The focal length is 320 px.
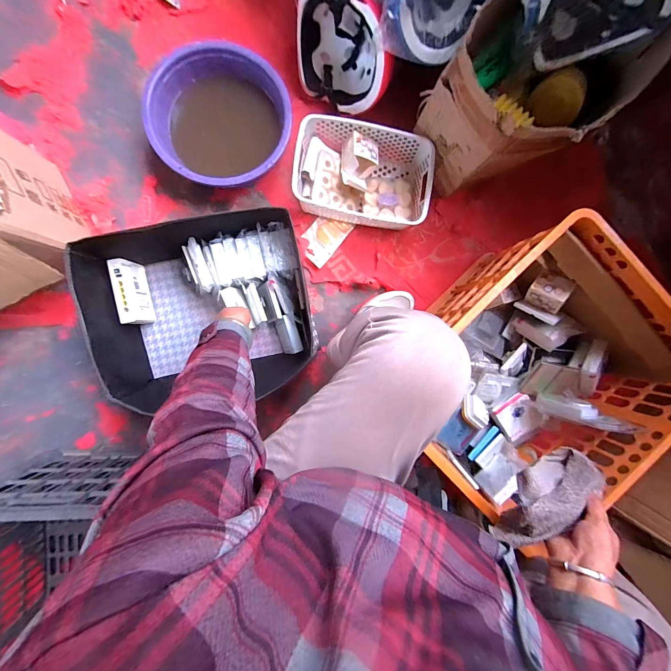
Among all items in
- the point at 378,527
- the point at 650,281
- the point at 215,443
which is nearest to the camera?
the point at 378,527

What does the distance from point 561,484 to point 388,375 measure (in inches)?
13.15

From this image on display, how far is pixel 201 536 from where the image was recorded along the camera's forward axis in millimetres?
147

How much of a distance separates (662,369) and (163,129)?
109.3 cm

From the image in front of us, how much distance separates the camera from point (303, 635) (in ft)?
0.53

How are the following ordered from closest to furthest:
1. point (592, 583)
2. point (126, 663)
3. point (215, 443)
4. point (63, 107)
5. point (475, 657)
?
1. point (126, 663)
2. point (475, 657)
3. point (215, 443)
4. point (592, 583)
5. point (63, 107)

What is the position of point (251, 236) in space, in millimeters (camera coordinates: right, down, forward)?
(-176, -205, 659)

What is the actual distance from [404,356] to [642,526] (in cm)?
63.2

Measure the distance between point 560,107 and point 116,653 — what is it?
87.9cm

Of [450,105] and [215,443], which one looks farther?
[450,105]

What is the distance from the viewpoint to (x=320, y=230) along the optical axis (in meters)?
0.77

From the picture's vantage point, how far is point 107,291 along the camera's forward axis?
2.100 ft

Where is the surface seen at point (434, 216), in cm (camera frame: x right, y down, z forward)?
(25.0, -30.2, 80.3)

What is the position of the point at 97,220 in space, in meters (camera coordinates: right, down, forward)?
(-0.557, -0.269, 0.743)

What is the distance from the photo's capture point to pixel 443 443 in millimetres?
729

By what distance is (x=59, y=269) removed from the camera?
0.57 meters

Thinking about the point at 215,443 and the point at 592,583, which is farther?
the point at 592,583

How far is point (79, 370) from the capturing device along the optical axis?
742mm

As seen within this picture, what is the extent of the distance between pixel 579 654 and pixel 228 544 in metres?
0.41

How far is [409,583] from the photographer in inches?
8.16

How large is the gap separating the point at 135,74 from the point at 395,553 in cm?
106.9

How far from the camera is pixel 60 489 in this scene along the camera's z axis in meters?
0.59

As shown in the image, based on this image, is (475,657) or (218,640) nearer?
(218,640)
